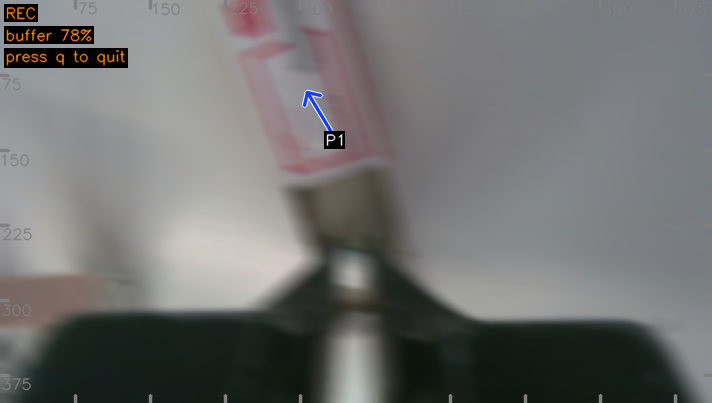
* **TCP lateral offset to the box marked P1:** 1.5 cm to the left
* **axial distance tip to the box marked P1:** 2.2 cm
